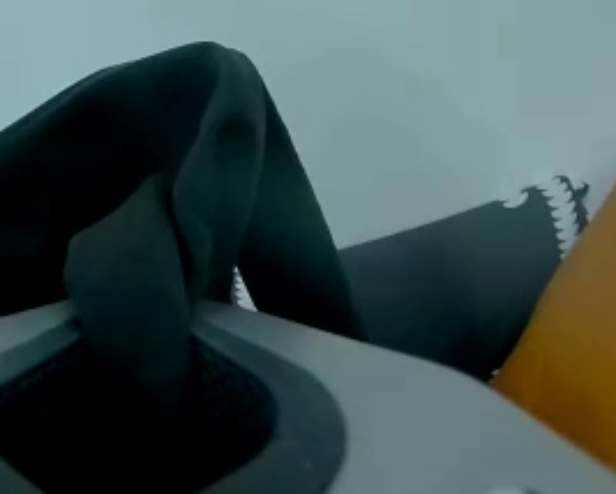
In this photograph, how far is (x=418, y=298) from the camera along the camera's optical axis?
78.7cm

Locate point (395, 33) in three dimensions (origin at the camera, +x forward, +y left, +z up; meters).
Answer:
(0.583, -0.183, 0.356)

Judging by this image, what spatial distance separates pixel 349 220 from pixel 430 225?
0.162 metres

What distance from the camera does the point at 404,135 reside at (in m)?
0.682

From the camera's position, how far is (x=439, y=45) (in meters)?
0.587

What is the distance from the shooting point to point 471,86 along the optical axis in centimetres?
62.2

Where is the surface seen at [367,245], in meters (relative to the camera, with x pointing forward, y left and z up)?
(0.796, -0.124, 0.001)

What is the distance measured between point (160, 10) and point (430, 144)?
611 millimetres

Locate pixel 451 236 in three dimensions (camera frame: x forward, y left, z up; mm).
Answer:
(755, -284, 11)

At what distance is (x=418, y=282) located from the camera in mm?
783

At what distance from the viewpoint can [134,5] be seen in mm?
566

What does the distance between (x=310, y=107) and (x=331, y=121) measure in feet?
0.159

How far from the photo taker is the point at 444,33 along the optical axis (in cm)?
57.5

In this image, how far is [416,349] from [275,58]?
651 mm

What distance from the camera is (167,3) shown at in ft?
1.853

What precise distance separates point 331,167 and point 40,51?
2.644ft

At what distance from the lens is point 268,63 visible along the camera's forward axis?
62.6cm
